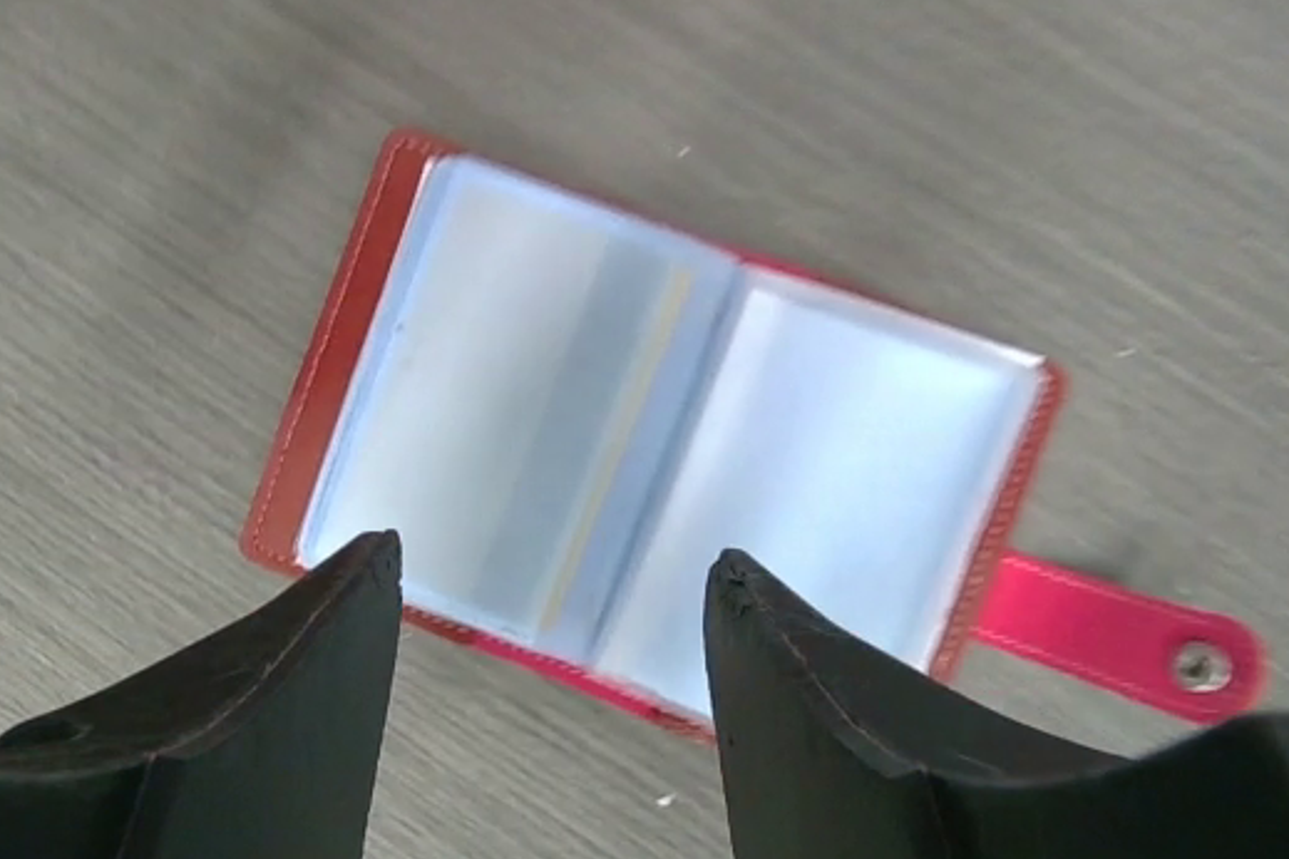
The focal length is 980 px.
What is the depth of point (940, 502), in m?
0.204
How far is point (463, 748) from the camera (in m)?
0.222
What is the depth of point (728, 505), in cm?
20.8
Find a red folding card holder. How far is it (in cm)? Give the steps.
Pixel: (579, 395)
Edge pixels: (311, 340), (1257, 690)
Apparent size = √((1257 - 311)² + (690 - 340)²) = 1009 px
Physical size ≈ 20.2 cm
Depth = focal length · physical size / apparent size = 980 · 20.2 / 1009 = 19.6 cm
